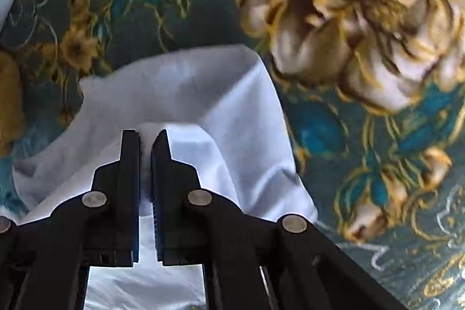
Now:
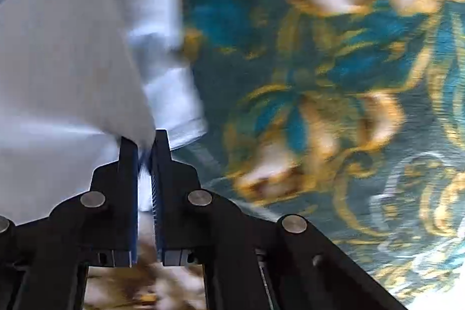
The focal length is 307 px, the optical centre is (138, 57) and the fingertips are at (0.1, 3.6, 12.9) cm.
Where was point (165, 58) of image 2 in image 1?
[288, 184]
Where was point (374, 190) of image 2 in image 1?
[436, 212]
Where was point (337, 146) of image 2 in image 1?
[407, 193]
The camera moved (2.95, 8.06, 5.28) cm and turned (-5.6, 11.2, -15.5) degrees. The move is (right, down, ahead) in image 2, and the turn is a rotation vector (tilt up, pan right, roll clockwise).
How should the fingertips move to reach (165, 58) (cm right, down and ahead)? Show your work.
In image 1: (288, 184)
Lens distortion: too large to triangulate
Estimated depth: about 14.6 cm
Right of the camera = (x - centre x) * depth / focal length = (165 - 138) * 14.6 / 307 = 1.3 cm
Down from the camera = (y - centre y) * depth / focal length = (58 - 57) * 14.6 / 307 = 0.0 cm
Offset = (right, down, depth) - fingertips = (1.3, 0.0, 14.6) - (0.1, 3.6, 12.9) = (1.2, -3.6, 1.7) cm
Between the fingers? no
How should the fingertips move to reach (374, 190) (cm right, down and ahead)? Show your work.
In image 1: (436, 212)
Lens distortion: too large to triangulate
Estimated depth: about 11.8 cm
Right of the camera: about 12.8 cm
Down from the camera: about 7.2 cm
Offset = (right, down, depth) - fingertips = (12.8, 7.2, 11.8) - (0.1, 3.6, 12.9) = (12.7, 3.6, -1.1) cm
Between the fingers? no
